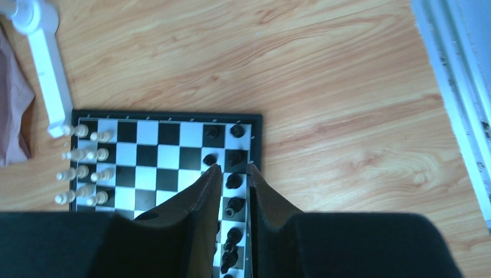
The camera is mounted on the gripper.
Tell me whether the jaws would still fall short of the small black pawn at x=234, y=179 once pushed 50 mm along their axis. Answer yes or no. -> Yes
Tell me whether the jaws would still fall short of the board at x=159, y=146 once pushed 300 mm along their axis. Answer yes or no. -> No
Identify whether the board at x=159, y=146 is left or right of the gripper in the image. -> Left
